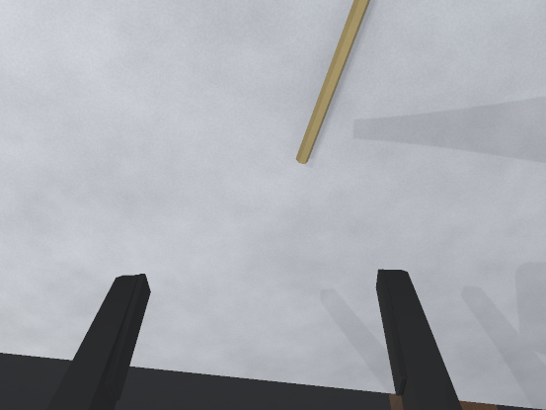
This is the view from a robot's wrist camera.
**What's the camera's distance to the point at 115,160? Reply in plain English.**
About 221 mm from the camera.

**Estimate how far from the lens the point at 430,145 is. Reply in plain English.**
211 mm, roughly.

**Which is further off, the point at 407,268 or the point at 119,407? Reply in plain English.**
That's the point at 119,407.

